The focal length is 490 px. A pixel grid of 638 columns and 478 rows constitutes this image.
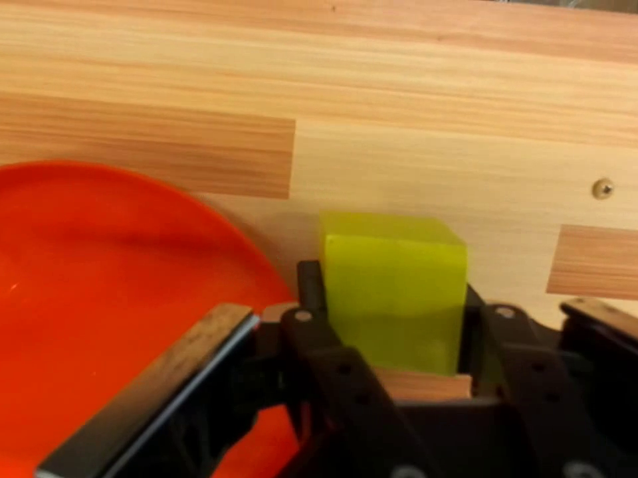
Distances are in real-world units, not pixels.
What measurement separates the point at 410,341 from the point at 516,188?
0.333 feet

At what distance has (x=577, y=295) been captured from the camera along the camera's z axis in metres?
0.226

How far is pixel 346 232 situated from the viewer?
0.497 ft

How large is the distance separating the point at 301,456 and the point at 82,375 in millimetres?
175

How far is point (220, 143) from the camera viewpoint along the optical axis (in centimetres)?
20.2

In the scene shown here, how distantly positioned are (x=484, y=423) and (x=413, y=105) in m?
0.142

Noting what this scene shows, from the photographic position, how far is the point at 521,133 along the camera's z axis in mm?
206

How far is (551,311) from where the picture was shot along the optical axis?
0.228 meters

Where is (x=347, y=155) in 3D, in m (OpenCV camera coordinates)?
(0.012, -0.035, 0.205)

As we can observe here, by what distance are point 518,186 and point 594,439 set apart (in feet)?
0.498

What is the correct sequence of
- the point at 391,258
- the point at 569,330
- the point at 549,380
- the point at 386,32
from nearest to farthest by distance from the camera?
the point at 549,380 → the point at 569,330 → the point at 391,258 → the point at 386,32

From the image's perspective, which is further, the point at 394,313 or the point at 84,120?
the point at 84,120

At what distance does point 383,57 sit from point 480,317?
11.5cm

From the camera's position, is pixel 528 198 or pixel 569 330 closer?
pixel 569 330

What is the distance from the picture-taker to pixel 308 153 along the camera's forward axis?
204mm

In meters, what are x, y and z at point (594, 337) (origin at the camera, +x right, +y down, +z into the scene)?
(0.065, 0.023, 0.118)

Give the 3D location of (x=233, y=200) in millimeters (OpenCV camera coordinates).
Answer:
(-37, -16, 208)

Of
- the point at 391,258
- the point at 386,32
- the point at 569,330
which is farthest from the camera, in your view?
the point at 386,32

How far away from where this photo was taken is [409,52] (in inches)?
7.74

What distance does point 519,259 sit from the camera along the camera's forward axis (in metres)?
0.221

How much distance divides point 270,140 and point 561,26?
0.124 meters

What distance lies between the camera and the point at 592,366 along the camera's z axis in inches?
4.63

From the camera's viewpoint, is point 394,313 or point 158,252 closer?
point 394,313
